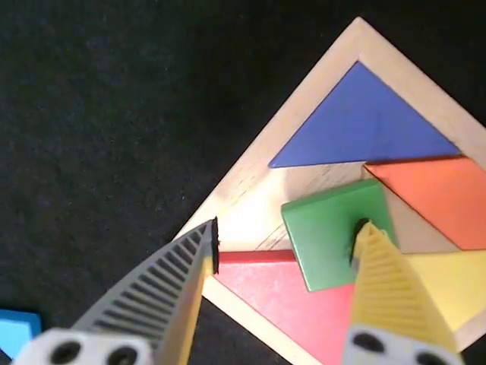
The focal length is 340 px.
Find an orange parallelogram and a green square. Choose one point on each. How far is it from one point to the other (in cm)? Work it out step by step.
Orange parallelogram: pixel (433, 194), depth: about 12.5 cm
Green square: pixel (334, 232), depth: about 12.7 cm
Difference in the image plane: about 3.8 cm
Depth difference = 12.7 - 12.5 = 0.2 cm
Distance = sqrt(difference in the image plane^2 + depth difference^2) = sqrt(3.8^2 + 0.2^2) = 3.8 cm
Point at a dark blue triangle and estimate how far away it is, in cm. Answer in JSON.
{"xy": [364, 122], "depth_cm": 12.2}
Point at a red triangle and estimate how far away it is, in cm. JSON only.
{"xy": [281, 296], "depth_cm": 14.2}
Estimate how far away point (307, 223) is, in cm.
12.7
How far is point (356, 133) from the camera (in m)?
0.124
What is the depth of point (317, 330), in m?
0.144
